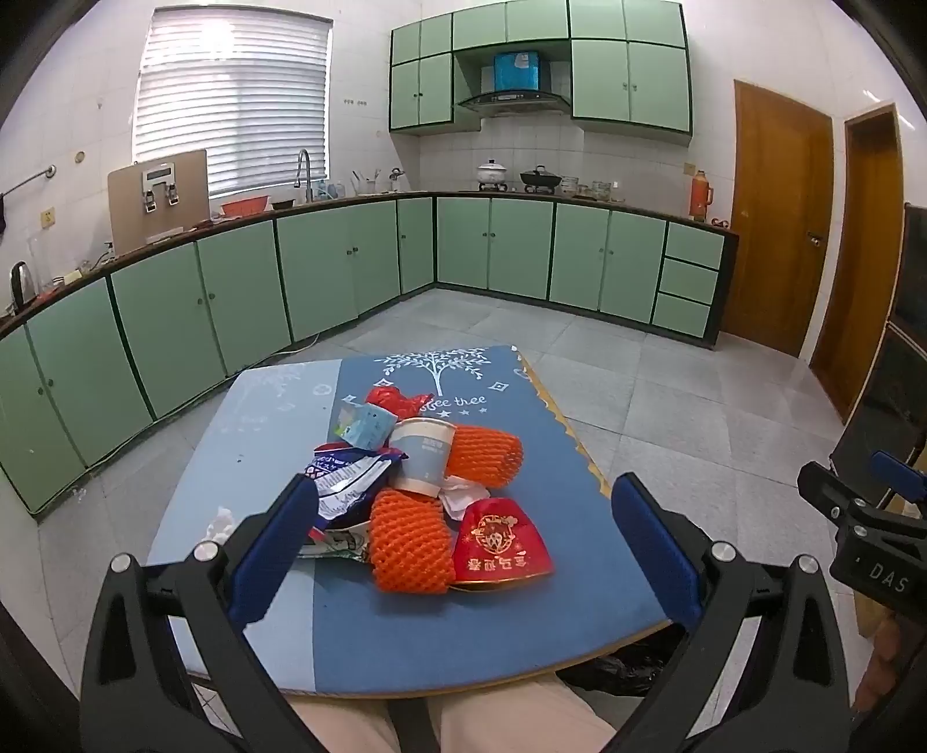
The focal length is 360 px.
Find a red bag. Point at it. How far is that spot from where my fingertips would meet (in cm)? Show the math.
Where the fingertips would meet: pixel (465, 473), depth ≈ 13.1 cm
Red bag: pixel (397, 399), depth ≈ 46.2 cm
Forward = object depth − fingertip depth = 46.2 − 13.1 = 33.1 cm
Right of the fingertips ≈ -9.0 cm
Down from the fingertips ≈ -0.9 cm
Distance = √(forward² + right² + down²) = √(33.1² + (-9.0)² + (-0.9)²) = 34.3 cm
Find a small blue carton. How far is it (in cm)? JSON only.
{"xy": [361, 426], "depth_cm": 36.5}
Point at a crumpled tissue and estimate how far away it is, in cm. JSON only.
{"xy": [218, 525], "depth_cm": 27.1}
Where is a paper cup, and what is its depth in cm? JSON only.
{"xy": [423, 455], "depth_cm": 34.1}
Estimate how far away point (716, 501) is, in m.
0.929
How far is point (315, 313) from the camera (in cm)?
186.7
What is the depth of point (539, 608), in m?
0.265
